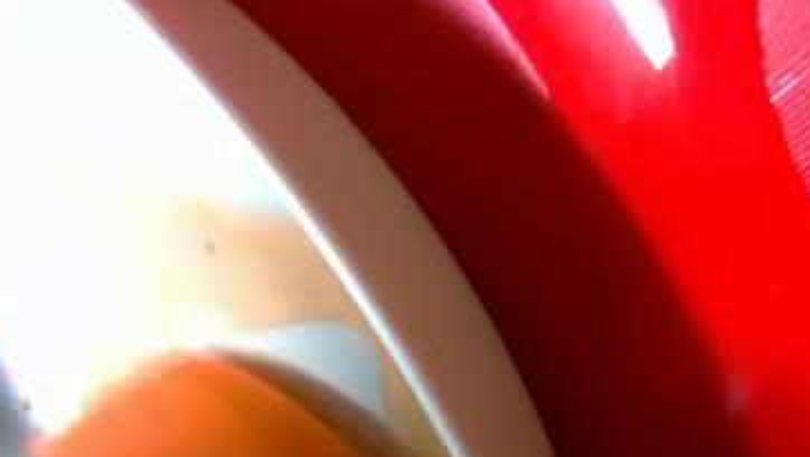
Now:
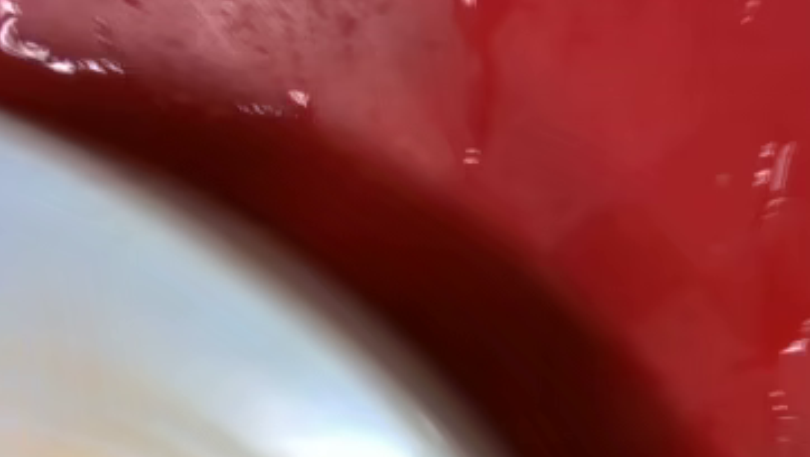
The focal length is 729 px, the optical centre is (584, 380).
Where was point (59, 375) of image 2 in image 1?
out of view
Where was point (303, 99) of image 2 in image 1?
out of view
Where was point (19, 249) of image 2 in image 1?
out of view
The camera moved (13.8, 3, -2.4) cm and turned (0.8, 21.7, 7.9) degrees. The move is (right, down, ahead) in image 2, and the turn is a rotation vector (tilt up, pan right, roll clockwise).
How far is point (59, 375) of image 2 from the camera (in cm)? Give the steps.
Same point in image 1: out of view, so can't triangulate
Estimated depth ≈ 9.3 cm
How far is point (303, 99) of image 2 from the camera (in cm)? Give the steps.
Same point in image 1: out of view, so can't triangulate
Estimated depth ≈ 7.4 cm
